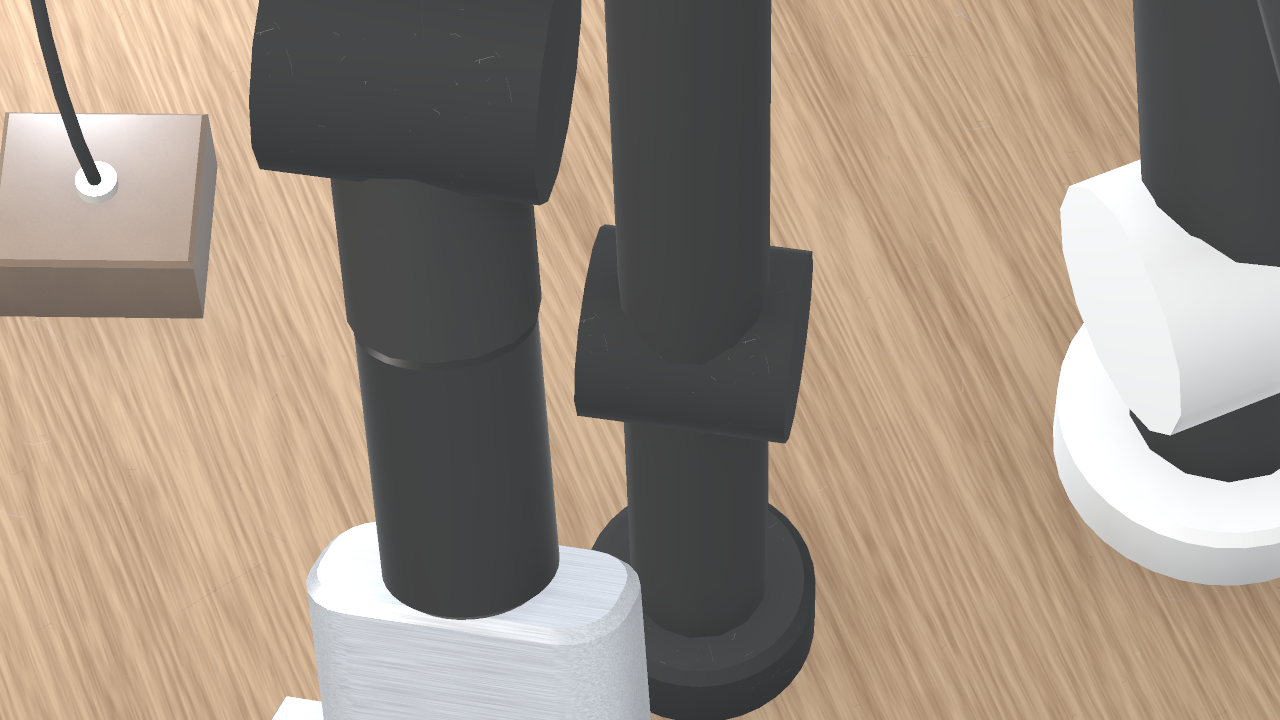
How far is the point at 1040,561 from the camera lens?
157.1cm

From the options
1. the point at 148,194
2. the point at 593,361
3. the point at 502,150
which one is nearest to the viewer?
the point at 502,150

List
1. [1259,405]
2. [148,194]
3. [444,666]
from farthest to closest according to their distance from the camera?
1. [148,194]
2. [1259,405]
3. [444,666]

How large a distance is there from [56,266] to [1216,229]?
1.425ft

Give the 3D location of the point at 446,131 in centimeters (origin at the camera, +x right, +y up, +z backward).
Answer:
(-4.4, 5.2, -100.3)

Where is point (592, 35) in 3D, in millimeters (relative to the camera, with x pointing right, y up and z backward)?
(-18, 125, -1697)

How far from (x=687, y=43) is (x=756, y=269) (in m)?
0.13

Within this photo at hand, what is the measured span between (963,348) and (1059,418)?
0.07 m

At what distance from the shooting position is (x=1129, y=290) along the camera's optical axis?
1462 mm

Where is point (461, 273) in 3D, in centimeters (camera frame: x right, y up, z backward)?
(-4.2, 2.0, -103.5)

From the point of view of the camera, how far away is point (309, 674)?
155.4cm

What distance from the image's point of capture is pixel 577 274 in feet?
5.38

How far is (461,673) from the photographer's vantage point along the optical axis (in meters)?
1.10

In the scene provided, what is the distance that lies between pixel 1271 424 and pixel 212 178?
1.350 feet

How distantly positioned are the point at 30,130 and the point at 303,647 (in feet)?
0.75

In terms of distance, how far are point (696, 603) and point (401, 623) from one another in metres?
0.41

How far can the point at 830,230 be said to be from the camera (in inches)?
64.87

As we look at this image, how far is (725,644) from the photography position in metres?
1.52

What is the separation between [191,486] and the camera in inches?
62.80

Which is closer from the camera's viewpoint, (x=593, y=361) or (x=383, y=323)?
(x=383, y=323)

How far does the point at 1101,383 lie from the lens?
156.9 centimetres

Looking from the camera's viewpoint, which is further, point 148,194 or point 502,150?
point 148,194
